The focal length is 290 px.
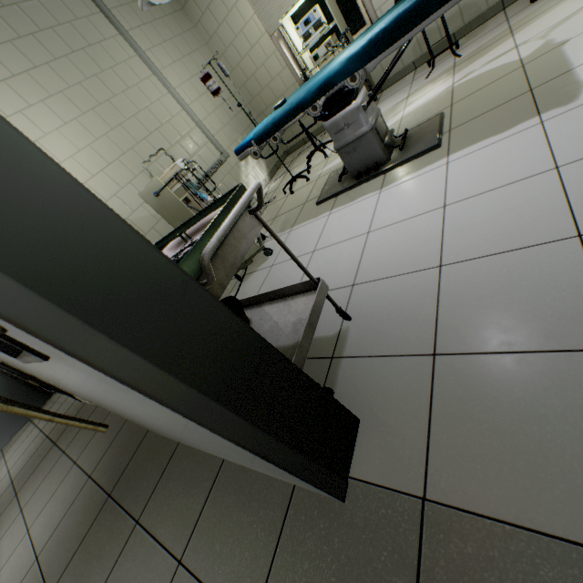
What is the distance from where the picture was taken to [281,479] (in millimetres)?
1203

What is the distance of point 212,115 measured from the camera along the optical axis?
4.49 m

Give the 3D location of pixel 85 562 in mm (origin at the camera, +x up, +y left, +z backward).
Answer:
(-1546, 1177, -1663)

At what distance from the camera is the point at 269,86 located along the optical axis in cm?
483

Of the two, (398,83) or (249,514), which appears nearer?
(249,514)

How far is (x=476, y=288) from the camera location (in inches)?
48.9

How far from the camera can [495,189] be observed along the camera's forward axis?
1556 millimetres

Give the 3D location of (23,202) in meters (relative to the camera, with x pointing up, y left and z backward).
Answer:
(0.16, 0.49, -0.53)

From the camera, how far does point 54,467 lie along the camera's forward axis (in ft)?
9.32

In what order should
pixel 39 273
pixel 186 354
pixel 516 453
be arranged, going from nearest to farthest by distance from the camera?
1. pixel 39 273
2. pixel 186 354
3. pixel 516 453

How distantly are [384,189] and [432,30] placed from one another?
301 centimetres

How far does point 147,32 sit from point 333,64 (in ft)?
11.1

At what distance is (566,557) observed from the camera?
0.66 metres

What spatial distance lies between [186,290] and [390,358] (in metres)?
0.94

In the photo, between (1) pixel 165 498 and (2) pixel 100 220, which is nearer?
(2) pixel 100 220

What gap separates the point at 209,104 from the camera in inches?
176

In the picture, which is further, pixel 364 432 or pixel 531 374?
pixel 364 432

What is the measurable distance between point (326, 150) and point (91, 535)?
457 centimetres

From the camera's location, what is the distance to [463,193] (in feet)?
5.57

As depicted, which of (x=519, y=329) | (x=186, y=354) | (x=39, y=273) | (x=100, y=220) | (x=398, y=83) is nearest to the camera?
(x=39, y=273)

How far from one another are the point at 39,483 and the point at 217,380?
3.45m

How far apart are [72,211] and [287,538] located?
1237 millimetres

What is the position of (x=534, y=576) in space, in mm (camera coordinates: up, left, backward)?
(-655, -558, -670)
